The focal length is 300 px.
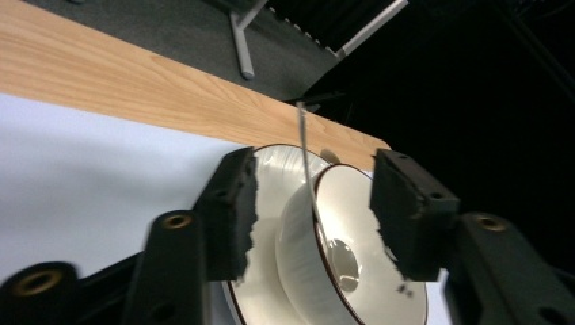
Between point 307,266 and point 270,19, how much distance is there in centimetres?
221.2

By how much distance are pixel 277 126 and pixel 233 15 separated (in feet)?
5.176

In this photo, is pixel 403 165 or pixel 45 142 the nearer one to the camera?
pixel 403 165

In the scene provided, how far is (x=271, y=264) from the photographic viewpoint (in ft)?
0.651

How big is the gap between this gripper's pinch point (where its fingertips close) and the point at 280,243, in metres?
0.073

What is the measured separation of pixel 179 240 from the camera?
2.46 inches

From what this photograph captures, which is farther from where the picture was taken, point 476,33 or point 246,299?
point 476,33

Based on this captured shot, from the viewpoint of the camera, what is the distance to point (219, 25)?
1.581 metres

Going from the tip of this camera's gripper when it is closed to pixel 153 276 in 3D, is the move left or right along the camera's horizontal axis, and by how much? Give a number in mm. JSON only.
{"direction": "left", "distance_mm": 34}

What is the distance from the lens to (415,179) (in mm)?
82

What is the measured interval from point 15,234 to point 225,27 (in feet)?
5.540

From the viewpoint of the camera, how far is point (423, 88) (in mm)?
1259

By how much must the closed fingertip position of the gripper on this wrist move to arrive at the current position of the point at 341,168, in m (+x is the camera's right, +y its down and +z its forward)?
(0.027, -0.004, 0.087)

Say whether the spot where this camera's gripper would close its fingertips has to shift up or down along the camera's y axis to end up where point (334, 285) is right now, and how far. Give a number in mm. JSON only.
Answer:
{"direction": "down", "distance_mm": 50}

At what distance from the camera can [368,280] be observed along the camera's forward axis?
0.721 feet

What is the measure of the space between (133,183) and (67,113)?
0.053 m

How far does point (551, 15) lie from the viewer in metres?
1.015

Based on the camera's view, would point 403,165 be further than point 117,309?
Yes

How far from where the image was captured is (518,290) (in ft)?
0.166

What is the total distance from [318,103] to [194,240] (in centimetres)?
149.1

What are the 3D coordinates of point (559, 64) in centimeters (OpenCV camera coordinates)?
(89.8, -32.6, 96.7)

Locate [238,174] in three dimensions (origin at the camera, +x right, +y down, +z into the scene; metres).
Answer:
(-0.015, 0.003, 0.088)

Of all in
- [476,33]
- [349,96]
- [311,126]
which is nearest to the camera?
[311,126]

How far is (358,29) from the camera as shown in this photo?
8.014 ft

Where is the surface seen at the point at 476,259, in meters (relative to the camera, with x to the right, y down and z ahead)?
(0.039, 0.020, 0.060)

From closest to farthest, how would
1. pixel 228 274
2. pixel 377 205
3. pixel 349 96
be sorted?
pixel 228 274, pixel 377 205, pixel 349 96

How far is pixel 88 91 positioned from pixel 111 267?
0.185m
